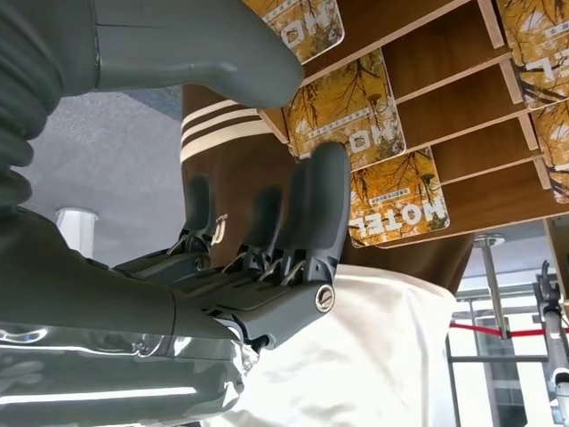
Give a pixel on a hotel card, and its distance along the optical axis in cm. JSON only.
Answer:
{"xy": [397, 198], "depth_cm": 17.9}

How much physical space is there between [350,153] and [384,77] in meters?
0.031

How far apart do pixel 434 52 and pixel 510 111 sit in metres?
0.035

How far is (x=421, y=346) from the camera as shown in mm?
422

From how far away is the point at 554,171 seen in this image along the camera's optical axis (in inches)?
5.55

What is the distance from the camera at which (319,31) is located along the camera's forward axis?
119mm

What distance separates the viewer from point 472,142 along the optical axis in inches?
6.35

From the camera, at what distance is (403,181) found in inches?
6.96

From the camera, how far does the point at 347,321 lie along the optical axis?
382 millimetres

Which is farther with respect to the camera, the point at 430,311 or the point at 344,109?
the point at 430,311

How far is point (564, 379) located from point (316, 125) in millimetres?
2040

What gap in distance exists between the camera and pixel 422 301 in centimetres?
42.4

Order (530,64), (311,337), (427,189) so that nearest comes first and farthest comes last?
(530,64) → (427,189) → (311,337)

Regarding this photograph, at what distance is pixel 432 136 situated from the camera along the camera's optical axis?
15.1cm

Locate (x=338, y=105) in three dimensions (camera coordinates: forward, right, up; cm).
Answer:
(15.7, 2.2, 4.4)

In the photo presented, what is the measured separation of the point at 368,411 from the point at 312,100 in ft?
1.088

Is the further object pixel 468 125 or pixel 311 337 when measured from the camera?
pixel 311 337

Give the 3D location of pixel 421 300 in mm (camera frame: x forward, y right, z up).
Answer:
(423, 155, -98)
